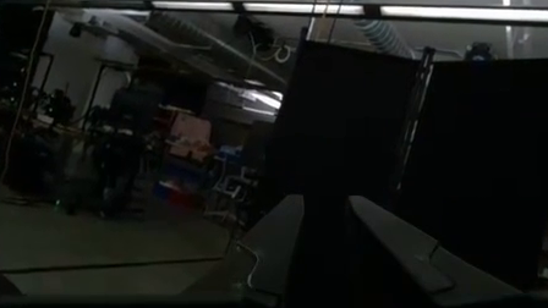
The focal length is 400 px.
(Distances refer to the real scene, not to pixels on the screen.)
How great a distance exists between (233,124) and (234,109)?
0.708 feet

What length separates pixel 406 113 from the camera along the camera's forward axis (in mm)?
1528

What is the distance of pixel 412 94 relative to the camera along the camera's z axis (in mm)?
1540

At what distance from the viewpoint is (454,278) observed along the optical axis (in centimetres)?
6.2

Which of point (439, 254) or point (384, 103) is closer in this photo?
point (439, 254)

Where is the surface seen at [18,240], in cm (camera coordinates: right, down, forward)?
(-196.2, 66.2, 312.7)

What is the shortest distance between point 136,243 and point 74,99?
2322 millimetres

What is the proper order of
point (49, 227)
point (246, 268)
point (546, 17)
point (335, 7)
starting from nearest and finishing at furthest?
point (246, 268) → point (546, 17) → point (335, 7) → point (49, 227)

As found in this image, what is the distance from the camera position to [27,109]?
15.778 ft

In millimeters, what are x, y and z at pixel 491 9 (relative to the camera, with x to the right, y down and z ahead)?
(1188, -793, 2097)

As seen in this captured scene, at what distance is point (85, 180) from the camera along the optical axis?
4.548 metres

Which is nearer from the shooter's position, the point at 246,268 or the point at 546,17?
the point at 246,268

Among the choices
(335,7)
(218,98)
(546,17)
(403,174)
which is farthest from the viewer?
(218,98)

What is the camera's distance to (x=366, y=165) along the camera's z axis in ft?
4.979

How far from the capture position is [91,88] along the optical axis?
17.093 feet

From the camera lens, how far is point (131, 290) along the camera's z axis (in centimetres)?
289.6

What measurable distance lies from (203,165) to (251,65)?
4.986ft

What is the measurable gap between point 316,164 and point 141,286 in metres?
2.078

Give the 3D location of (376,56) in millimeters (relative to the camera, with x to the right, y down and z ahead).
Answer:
(418, -398, 1598)

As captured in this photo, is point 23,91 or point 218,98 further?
point 218,98

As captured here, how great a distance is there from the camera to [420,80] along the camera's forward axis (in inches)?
60.73

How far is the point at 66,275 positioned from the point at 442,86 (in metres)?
2.704

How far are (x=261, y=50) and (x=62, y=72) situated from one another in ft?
8.336
